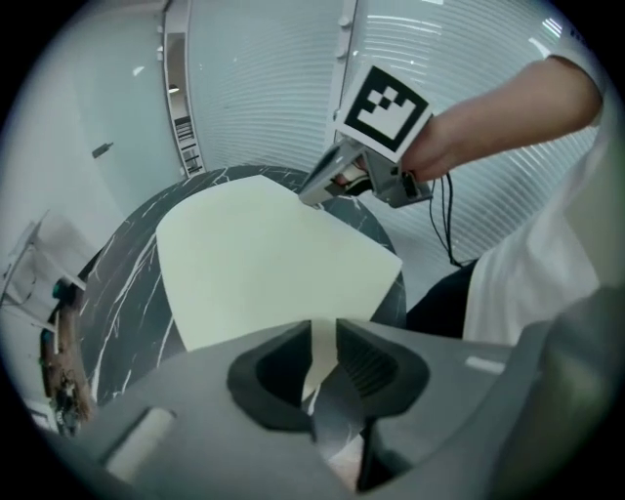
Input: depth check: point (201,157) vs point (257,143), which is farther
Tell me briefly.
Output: Point (201,157) sits farther back.
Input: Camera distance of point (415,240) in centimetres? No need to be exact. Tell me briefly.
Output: About 48 cm.
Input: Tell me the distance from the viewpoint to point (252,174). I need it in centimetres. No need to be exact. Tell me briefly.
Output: Somewhere near 46 cm.
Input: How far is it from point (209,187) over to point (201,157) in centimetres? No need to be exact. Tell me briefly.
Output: Roughly 90 cm in a straight line.
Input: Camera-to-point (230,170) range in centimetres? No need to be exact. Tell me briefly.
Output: Looks like 47 cm.
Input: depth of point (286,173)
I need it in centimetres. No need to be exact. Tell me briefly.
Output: The depth is 48 cm.
